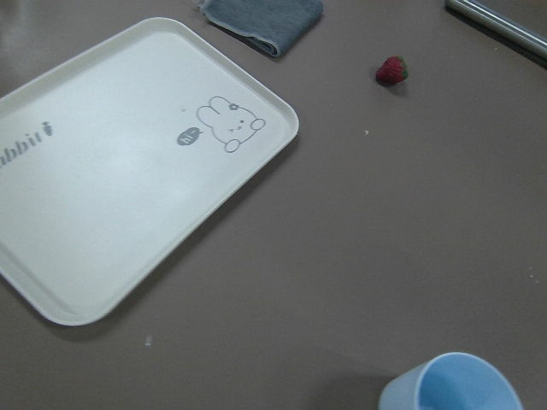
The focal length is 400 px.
Given the point at [368, 383] and the point at [229, 167], return the one closer to the camera.
the point at [368, 383]
i need the depth for the point at [438, 61]
53.6 centimeters
So is the point at [312, 302] further from the camera than 19 centimeters, would you say?
yes
